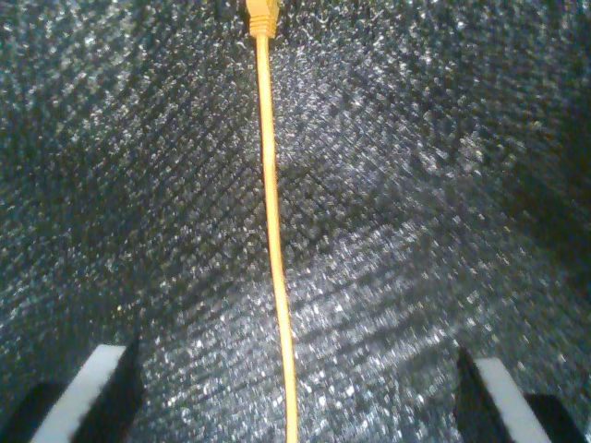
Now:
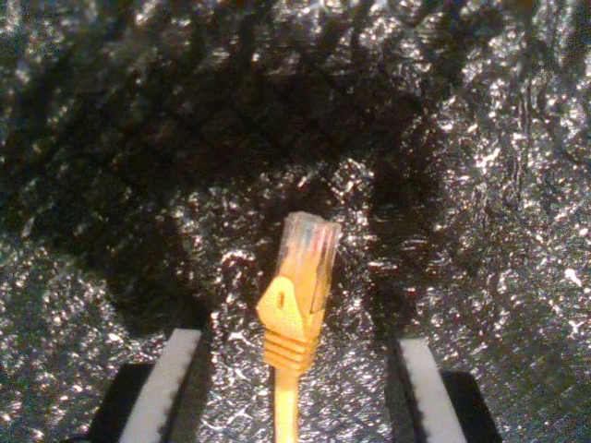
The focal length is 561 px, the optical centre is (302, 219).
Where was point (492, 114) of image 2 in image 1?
out of view
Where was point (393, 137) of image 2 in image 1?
out of view
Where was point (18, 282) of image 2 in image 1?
out of view
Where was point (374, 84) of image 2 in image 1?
out of view
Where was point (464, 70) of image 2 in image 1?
out of view
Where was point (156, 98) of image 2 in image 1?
out of view
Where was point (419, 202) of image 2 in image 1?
out of view
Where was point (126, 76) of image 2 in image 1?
out of view
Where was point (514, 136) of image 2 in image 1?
out of view
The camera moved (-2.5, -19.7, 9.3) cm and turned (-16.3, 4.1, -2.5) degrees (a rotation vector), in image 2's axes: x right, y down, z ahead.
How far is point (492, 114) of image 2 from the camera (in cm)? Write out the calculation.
In image 1: out of view, so can't triangulate
Depth by eye: about 13.4 cm
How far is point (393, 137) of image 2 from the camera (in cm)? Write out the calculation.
In image 1: out of view, so can't triangulate
Depth by eye: about 13.3 cm
